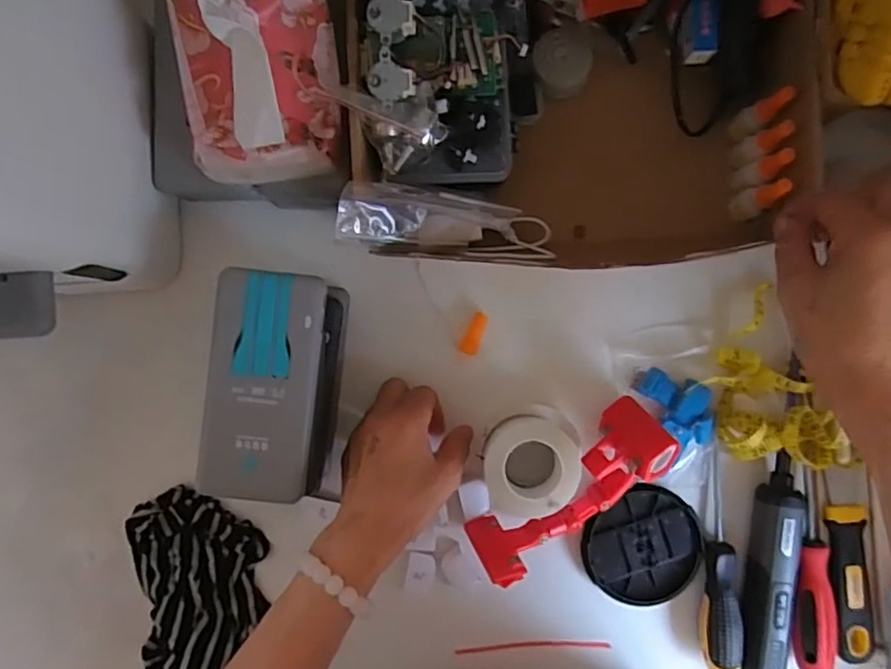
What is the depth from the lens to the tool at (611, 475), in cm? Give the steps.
Opposite edges: (483, 565), (659, 422)
Physical size across the line of sight ≈ 16.4 cm
Size in pixels = √((659 − 483)² + (565 − 422)²) = 227 px
Focal length ≈ 590 px
Distance = focal length × physical size / size in pixels = 590 × 16.4 / 227 = 42.6 cm
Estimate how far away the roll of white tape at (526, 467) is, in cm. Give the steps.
Opposite edges: (524, 412), (524, 521)
Physical size across the line of sight ≈ 7.9 cm
Size in pixels = 521 − 412 = 109 px
Distance = focal length × physical size / size in pixels = 590 × 7.9 / 109 = 42.8 cm
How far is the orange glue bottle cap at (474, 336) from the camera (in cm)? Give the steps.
Opposite edges: (485, 313), (464, 354)
Physical size across the line of sight ≈ 3.6 cm
Size in pixels = √((485 − 464)² + (354 − 313)²) = 46 px
Distance = focal length × physical size / size in pixels = 590 × 3.6 / 46 = 46.2 cm
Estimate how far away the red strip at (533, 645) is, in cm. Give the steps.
Opposite edges: (456, 649), (609, 643)
Physical size across the line of sight ≈ 11.9 cm
Size in pixels = √((609 − 456)² + (649 − 643)²) = 153 px
Distance = focal length × physical size / size in pixels = 590 × 11.9 / 153 = 45.9 cm
